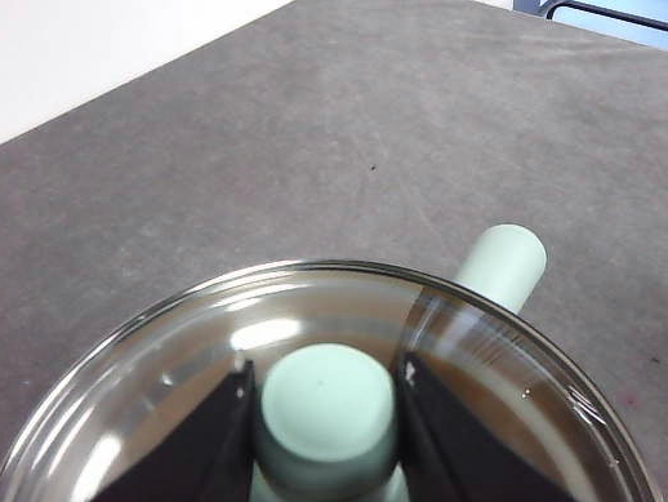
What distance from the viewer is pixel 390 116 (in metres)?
0.554

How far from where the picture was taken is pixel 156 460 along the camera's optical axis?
0.083m

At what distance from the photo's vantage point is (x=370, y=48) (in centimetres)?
65.5

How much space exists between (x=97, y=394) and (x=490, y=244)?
6.86 inches

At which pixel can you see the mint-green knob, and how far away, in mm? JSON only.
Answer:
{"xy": [329, 403], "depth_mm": 113}

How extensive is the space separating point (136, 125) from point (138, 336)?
1.374 ft

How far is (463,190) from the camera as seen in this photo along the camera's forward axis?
0.475 meters

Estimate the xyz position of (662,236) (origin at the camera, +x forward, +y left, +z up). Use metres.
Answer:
(0.434, -0.240, 0.011)

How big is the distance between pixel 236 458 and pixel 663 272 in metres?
0.393

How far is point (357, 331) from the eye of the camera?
0.607ft

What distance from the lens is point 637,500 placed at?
5.69 inches

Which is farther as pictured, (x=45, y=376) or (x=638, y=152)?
(x=638, y=152)

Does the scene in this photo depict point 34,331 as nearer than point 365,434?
No

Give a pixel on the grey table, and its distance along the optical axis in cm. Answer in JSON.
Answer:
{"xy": [293, 120], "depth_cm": 55.2}

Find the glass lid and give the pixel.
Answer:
(138, 378)

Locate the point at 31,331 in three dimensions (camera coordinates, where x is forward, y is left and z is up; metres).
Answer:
(0.376, 0.193, -0.051)

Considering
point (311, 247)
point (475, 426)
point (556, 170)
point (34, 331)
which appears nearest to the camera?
point (475, 426)

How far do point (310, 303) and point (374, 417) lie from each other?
8.1 centimetres

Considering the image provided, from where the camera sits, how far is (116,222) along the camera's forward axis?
450 millimetres

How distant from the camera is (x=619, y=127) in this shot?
1.755 feet
